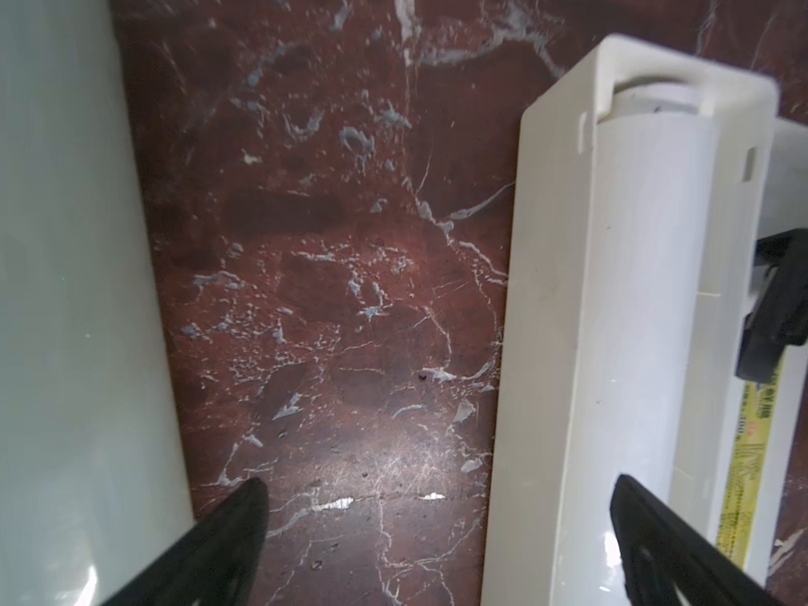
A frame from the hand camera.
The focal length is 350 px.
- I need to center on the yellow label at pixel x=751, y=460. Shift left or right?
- Right
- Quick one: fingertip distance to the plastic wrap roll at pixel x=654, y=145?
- About 13.7 centimeters
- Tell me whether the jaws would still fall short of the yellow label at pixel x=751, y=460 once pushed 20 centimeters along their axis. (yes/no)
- No
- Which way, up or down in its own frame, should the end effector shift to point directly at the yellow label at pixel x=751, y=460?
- Down
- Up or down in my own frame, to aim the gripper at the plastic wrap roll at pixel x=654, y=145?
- Up
